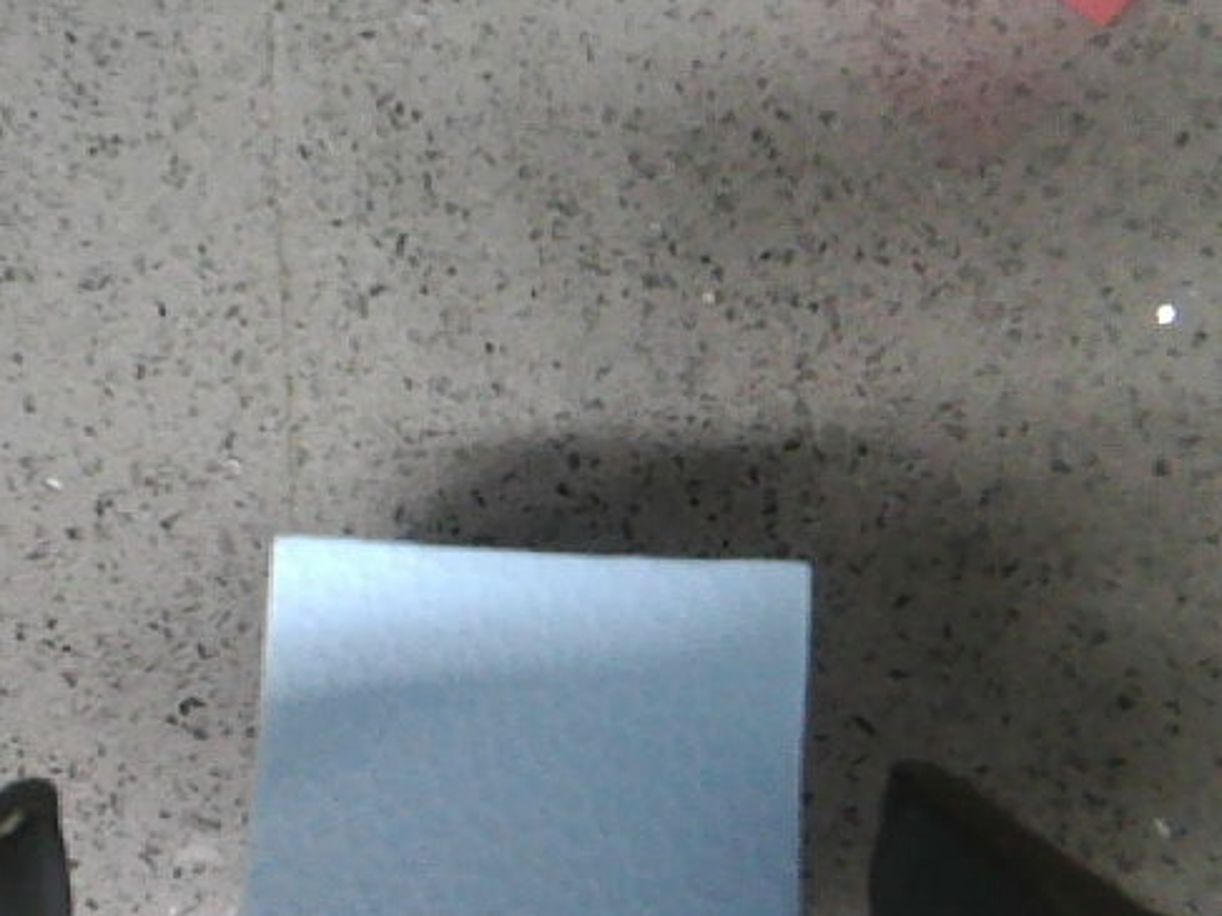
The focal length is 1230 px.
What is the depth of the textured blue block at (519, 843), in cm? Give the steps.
Actual size ≈ 5.8 cm
Edges: (253, 830), (797, 858)
Size in pixels = √((797 - 253)² + (858 - 830)²) = 545 px
Distance from the camera = focal length × actual size / size in pixels = 1230 × 5.8 / 545 = 13.1 cm
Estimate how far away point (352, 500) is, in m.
0.198
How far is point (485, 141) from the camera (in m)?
0.203
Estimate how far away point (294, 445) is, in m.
0.200
